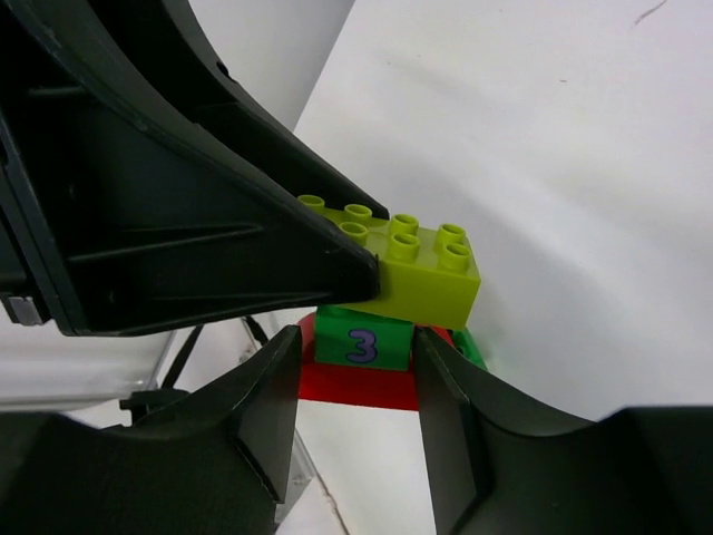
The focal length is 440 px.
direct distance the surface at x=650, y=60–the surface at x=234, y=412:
13.0 inches
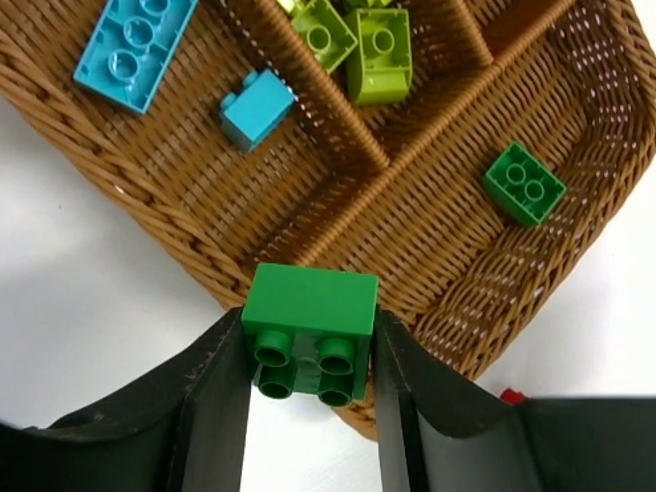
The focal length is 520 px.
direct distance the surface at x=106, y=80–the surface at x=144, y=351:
5.5 inches
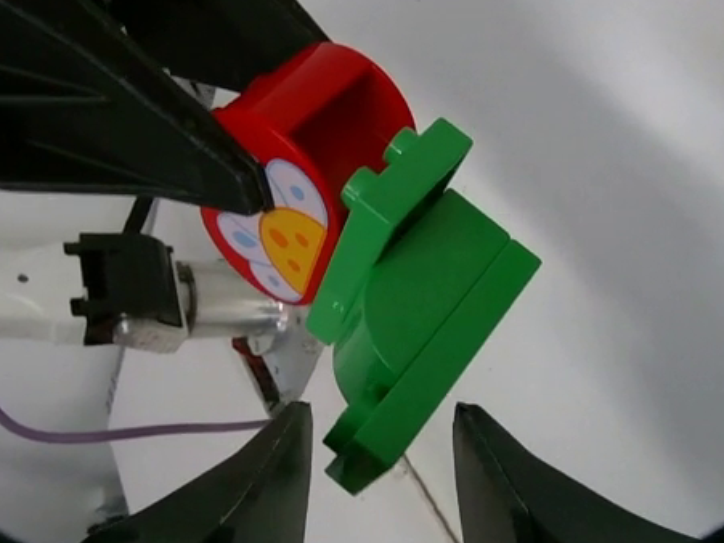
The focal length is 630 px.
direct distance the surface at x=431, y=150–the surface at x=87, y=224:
32.5 inches
